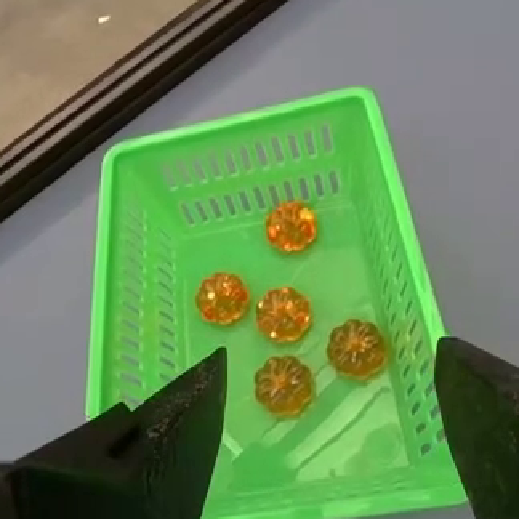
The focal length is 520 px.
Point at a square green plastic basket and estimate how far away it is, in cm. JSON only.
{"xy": [128, 271], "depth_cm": 20.7}
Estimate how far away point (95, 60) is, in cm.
159.4
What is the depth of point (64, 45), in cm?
165.9
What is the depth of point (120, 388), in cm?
18.0
